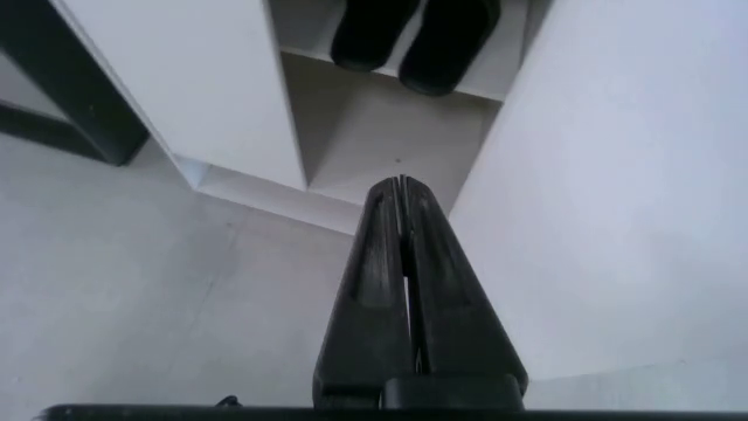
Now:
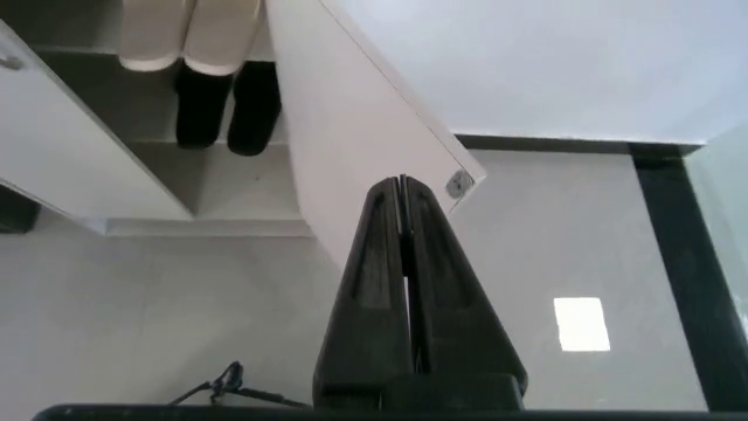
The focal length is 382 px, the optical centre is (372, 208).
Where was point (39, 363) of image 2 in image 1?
[83, 316]
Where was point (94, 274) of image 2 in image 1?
[172, 230]
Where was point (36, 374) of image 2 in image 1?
[76, 329]
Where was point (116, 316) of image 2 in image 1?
[179, 285]
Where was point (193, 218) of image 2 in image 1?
[305, 188]
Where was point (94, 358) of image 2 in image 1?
[139, 329]
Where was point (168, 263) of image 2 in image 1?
[255, 239]
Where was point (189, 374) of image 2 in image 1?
[240, 387]
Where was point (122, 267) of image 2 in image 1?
[203, 230]
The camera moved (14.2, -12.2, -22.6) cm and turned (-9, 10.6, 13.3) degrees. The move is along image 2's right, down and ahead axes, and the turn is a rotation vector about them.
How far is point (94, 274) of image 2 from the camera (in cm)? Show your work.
Same point in image 1: (172, 230)
Lens distortion: small
With the camera's turn undone = (172, 230) rotated by (9, -10.6, -13.3) degrees = (78, 229)
Disparity in y = 229 - 274 = -45 px
Pixels from centre = 229 - 208 = 21 px
Depth = (focal length * move down - pixels from centre * move ahead) / disparity = (382 * (-12.2) - 21 * (-22.6)) / (-45) = (-4660.4 - (-474.6)) / (-45) = -4185.8 / (-45) = 93.0 cm
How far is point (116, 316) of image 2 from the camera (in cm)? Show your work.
Same point in image 1: (179, 285)
Lens distortion: small
With the camera's turn undone = (179, 285) rotated by (9, -10.6, -13.3) degrees = (107, 284)
Disparity in y = 284 - 316 = -32 px
Pixels from centre = 284 - 208 = 76 px
Depth = (focal length * move down - pixels from centre * move ahead) / disparity = (382 * (-12.2) - 76 * (-22.6)) / (-32) = (-4660.4 - (-1717.6)) / (-32) = -2942.8 / (-32) = 92.0 cm
